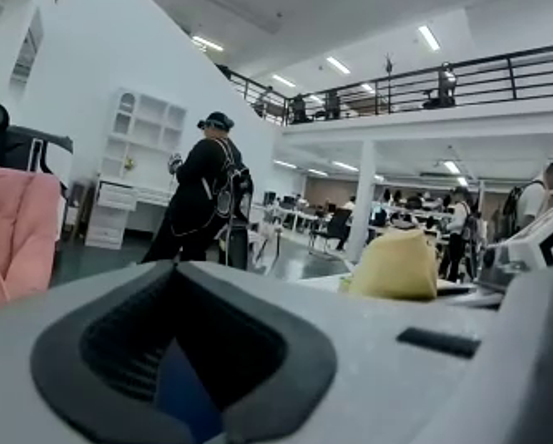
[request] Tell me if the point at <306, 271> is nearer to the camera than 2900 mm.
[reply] No.
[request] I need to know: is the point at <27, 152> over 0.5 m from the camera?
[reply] Yes.
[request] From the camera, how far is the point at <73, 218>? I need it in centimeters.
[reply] 194.2 cm.
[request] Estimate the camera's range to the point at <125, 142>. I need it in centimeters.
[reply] 245.0 cm.
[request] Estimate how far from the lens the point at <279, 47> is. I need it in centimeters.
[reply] 732.0 cm.
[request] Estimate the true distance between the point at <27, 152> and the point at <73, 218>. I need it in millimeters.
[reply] 1044 mm.
